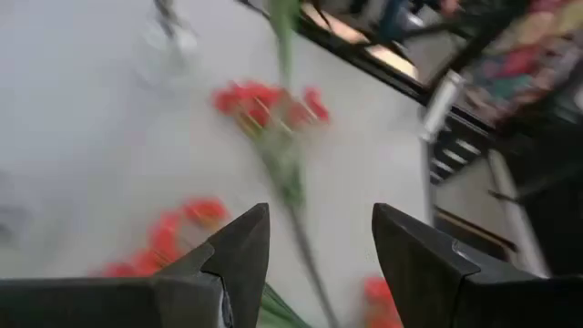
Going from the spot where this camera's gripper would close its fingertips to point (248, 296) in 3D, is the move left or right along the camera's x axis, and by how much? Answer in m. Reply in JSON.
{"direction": "left", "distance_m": 0.022}

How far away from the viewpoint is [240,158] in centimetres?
40.7

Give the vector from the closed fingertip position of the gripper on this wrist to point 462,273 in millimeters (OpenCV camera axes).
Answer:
(24, 3, -50)

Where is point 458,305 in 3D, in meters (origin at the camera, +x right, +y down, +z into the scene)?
(0.033, 0.028, 0.059)

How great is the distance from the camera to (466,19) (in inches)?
21.46

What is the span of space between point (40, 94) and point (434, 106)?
2.177 ft

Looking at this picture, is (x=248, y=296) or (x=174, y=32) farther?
(x=174, y=32)

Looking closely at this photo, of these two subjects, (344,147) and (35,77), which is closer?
(35,77)

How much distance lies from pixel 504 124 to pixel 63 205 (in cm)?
87.2

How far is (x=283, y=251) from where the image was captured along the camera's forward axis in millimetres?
359

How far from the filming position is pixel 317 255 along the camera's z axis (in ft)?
1.230

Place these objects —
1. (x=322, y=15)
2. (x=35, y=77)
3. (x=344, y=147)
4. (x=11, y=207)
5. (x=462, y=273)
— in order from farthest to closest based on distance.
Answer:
(x=322, y=15)
(x=344, y=147)
(x=35, y=77)
(x=11, y=207)
(x=462, y=273)

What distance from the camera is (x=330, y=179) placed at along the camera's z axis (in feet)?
1.480

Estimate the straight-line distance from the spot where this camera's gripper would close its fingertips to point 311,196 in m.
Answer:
0.312

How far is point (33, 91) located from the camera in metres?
0.339

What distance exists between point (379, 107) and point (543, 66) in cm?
276.7

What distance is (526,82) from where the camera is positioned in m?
2.496

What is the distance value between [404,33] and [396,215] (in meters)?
0.620

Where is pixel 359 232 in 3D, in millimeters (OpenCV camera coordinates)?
(93, 94, 420)

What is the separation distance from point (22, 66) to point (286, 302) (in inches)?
16.48

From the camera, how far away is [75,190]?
0.988ft

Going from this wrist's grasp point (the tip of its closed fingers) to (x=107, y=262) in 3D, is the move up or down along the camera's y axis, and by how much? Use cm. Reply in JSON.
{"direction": "down", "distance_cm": 7.2}

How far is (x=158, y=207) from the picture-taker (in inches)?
12.87

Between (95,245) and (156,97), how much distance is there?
0.691 ft

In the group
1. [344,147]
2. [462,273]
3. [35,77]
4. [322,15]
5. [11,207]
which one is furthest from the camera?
[322,15]

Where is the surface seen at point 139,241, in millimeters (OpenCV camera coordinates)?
(-158, 77, 300)

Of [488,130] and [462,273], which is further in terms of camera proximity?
[488,130]
